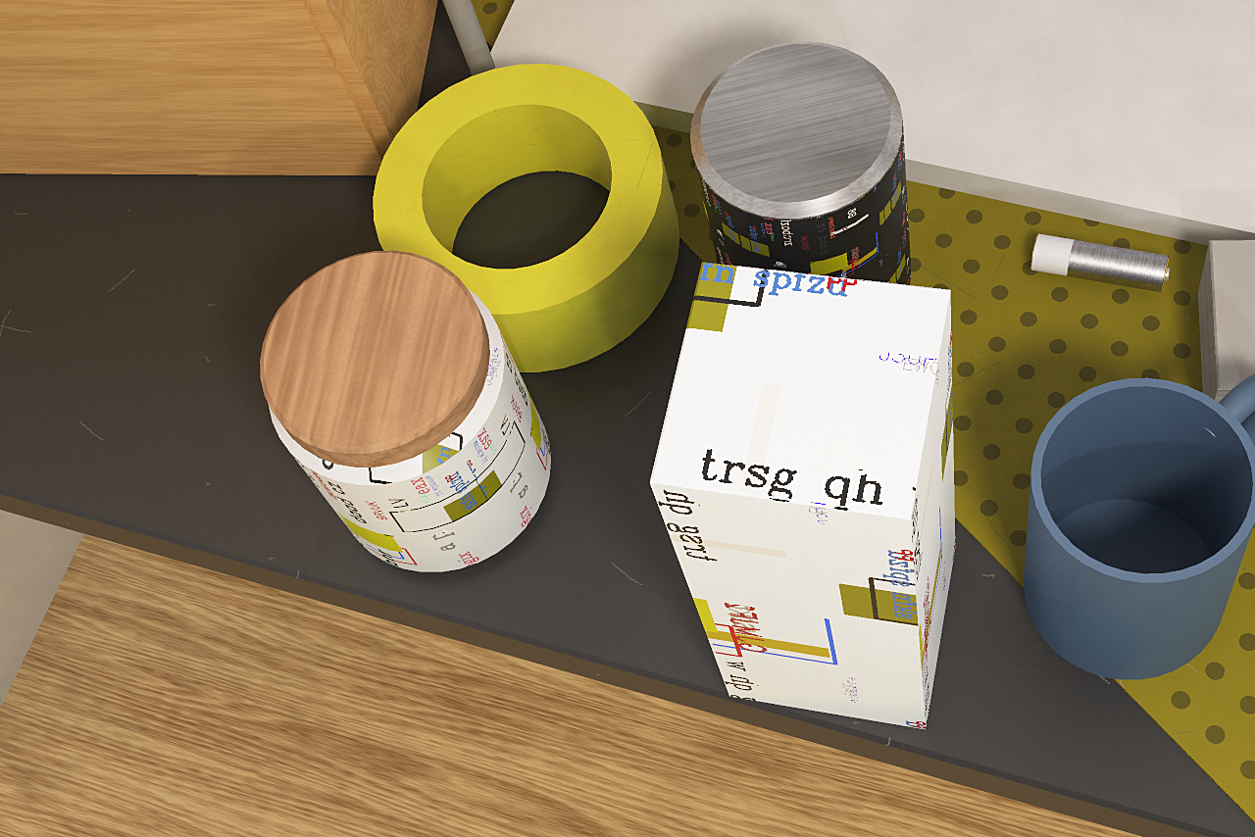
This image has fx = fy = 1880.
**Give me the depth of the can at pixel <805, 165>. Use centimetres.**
I'd say 64.3 centimetres.

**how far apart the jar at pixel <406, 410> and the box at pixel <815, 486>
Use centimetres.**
It comes to 18.0 centimetres.

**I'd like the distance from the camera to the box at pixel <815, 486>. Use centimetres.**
Approximately 50.2 centimetres.

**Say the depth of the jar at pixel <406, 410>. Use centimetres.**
Close to 63.0 centimetres.

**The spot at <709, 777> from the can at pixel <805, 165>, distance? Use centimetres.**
92.2 centimetres or so.

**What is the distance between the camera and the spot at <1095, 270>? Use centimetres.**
71.9 centimetres or so.

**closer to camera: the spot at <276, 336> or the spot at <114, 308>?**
The spot at <276, 336>, by the look of it.

